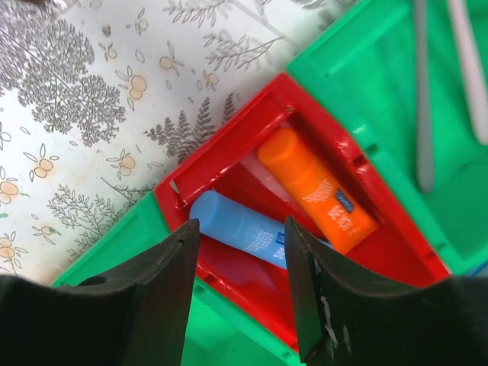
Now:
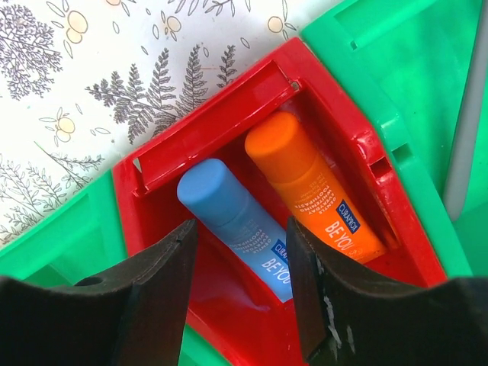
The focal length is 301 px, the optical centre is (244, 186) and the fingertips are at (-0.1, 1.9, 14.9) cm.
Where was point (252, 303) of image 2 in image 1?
[275, 287]
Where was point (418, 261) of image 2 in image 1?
[404, 232]
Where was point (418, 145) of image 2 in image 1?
[387, 137]
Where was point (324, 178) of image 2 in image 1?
[322, 172]
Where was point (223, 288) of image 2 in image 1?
[254, 274]
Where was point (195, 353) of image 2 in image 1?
[245, 327]
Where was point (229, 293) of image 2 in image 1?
[259, 278]
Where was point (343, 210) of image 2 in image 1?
[340, 196]
